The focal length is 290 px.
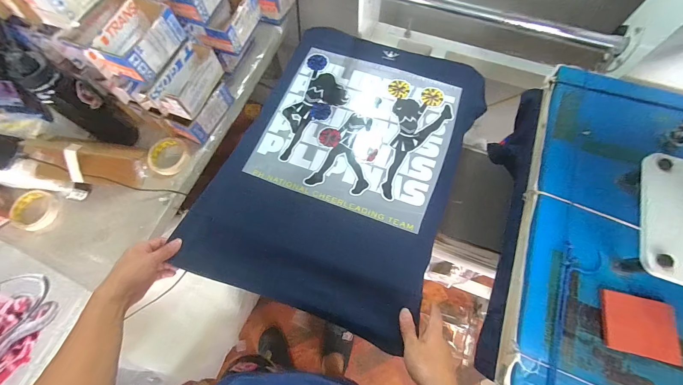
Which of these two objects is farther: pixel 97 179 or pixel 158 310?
pixel 158 310

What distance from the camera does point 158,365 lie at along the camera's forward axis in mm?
855

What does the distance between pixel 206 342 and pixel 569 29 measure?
1268 millimetres

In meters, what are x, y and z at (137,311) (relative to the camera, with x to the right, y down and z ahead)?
(-0.616, 0.358, 0.882)

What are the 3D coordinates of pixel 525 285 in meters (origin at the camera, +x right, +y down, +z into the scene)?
(0.281, 0.142, 0.447)

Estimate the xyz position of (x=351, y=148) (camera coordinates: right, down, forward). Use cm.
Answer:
(2.0, -9.0, 59.2)

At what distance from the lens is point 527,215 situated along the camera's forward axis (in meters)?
0.507

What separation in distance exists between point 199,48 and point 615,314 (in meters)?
0.927

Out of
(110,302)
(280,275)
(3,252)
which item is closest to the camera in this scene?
(110,302)

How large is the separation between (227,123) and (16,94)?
458mm

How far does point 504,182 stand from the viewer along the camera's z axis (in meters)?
0.615

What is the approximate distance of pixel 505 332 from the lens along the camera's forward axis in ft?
1.489

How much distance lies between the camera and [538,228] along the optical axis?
0.475m

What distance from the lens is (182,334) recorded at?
901mm

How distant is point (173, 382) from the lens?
2.781 ft

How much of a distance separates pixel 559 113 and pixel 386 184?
0.352m

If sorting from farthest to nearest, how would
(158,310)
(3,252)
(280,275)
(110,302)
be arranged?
(158,310)
(3,252)
(280,275)
(110,302)

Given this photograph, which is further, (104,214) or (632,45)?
(104,214)

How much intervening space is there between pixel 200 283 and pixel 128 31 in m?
0.722

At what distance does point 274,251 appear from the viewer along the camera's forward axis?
1.888 feet

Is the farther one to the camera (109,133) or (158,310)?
(158,310)

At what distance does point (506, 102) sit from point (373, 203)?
2.890ft

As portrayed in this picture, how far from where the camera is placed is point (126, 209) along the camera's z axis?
0.711 meters
